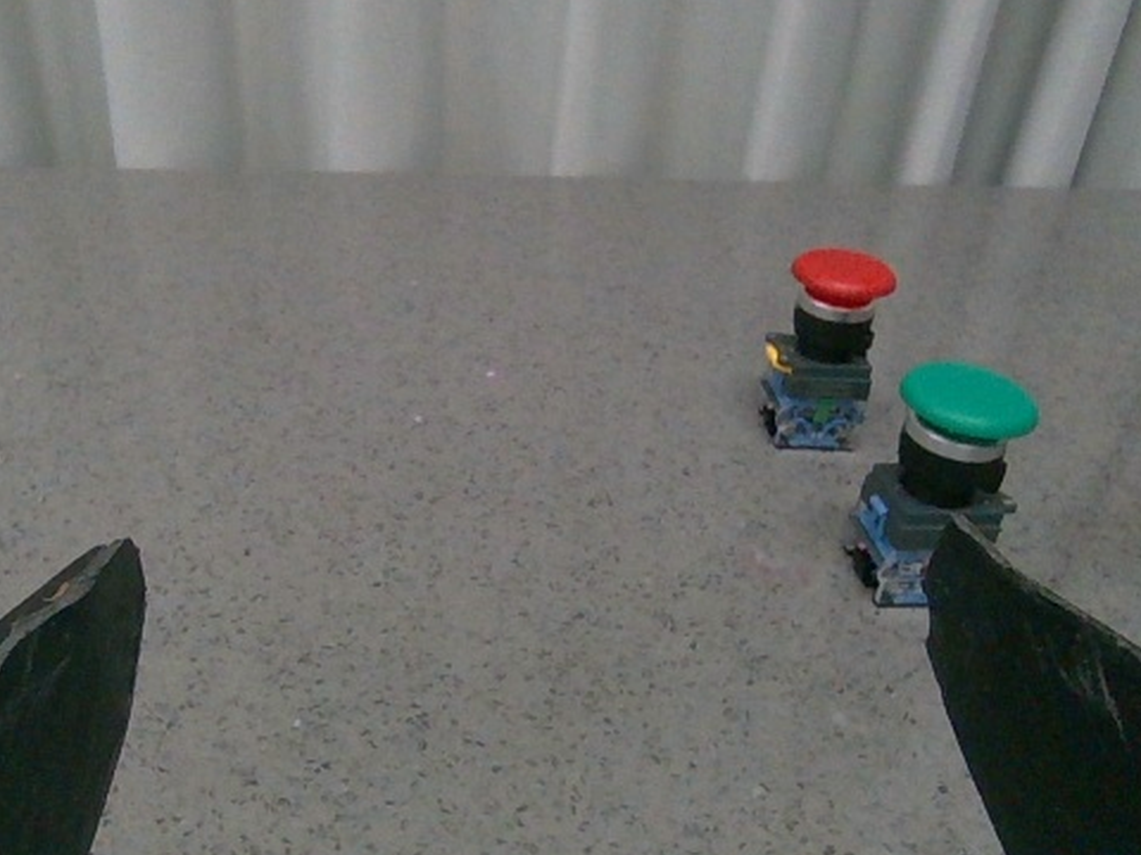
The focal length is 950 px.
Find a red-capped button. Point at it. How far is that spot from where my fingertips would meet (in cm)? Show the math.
Where the fingertips would meet: pixel (515, 562), depth ≈ 10.2 cm
Red-capped button: pixel (847, 279), depth ≈ 35.5 cm
Ahead = object depth - fingertip depth = 35.5 - 10.2 = 25.3 cm
Right of the fingertips ≈ 14.7 cm
Down from the fingertips ≈ -5.3 cm
Total distance = √(ahead² + right² + down²) = √(25.3² + 14.7² + (-5.3)²) = 29.7 cm
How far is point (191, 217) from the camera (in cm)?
62.1
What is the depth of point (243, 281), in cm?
53.0
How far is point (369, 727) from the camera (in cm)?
26.6
